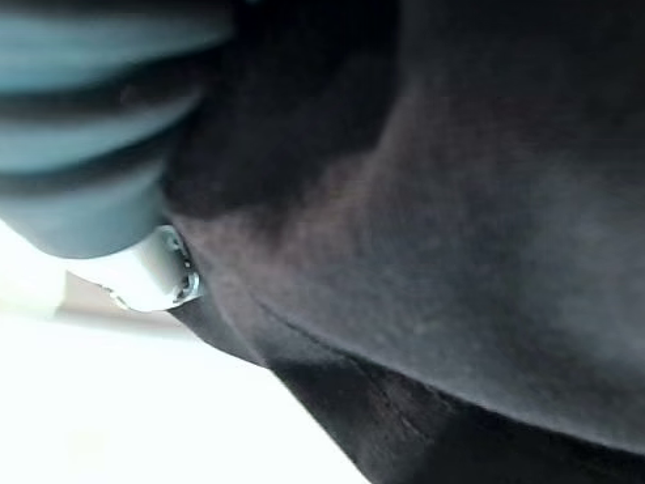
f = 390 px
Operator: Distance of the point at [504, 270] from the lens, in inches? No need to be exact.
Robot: It's 2 inches away.
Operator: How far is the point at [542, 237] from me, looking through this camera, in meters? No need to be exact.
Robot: About 0.05 meters.
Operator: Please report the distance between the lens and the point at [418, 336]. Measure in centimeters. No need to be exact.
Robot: The point at [418, 336] sits about 6 centimeters away.
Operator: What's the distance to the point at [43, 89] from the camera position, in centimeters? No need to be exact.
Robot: Maybe 6 centimeters.
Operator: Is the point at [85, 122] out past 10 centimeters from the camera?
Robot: no
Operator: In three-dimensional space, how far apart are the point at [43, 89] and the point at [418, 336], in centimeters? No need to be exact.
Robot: About 7 centimeters, straight-line.
